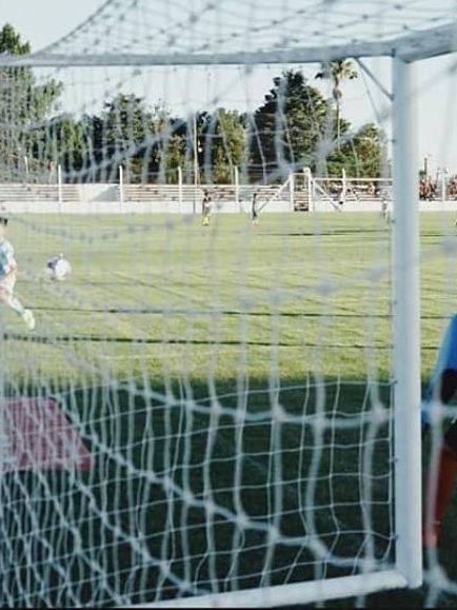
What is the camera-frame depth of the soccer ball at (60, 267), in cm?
630.5
